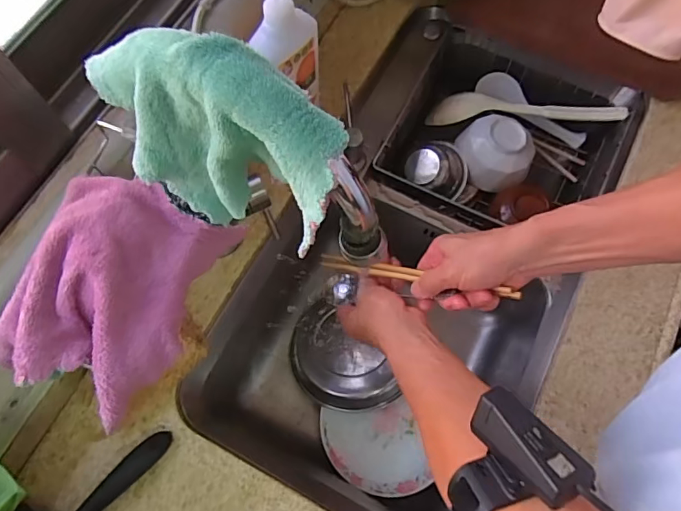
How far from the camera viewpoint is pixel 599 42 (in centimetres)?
64.8

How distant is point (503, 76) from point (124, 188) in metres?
0.626

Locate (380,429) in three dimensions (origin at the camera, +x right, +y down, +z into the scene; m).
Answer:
(0.058, 0.253, 0.702)

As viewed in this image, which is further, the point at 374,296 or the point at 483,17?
the point at 483,17

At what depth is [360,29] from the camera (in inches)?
29.19

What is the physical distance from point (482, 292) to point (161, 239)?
28.9 cm

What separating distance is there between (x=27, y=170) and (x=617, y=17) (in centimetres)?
63.3

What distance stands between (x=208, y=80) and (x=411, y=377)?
0.956 feet

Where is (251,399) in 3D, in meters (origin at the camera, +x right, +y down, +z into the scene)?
(-0.138, 0.222, 0.740)

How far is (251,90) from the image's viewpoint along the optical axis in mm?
238

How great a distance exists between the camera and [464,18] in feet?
2.321

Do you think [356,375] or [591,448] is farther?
[356,375]

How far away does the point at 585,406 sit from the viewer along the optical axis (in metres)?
0.548

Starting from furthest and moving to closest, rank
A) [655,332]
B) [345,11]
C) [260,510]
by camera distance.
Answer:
[345,11]
[655,332]
[260,510]

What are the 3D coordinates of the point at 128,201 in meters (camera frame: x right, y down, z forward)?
(-0.162, -0.041, 0.365)

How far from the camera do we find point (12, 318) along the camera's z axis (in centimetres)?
34.7

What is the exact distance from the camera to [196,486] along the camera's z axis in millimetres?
511

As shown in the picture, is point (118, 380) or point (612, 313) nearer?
point (118, 380)

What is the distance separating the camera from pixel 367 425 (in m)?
0.705

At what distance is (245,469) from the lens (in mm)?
518

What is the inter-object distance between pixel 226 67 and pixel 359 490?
1.909ft

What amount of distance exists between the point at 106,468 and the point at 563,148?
0.791 meters

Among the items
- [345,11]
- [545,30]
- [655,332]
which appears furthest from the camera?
[345,11]
